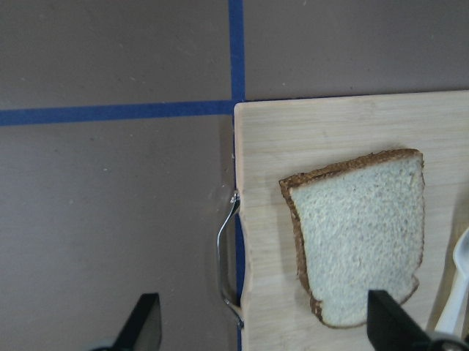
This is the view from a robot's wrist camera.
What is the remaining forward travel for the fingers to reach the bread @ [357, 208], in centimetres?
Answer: Roughly 9.4 cm.
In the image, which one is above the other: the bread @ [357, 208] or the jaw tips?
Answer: The bread @ [357, 208].
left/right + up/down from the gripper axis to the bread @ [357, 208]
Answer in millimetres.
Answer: 77 mm right; 25 mm up.
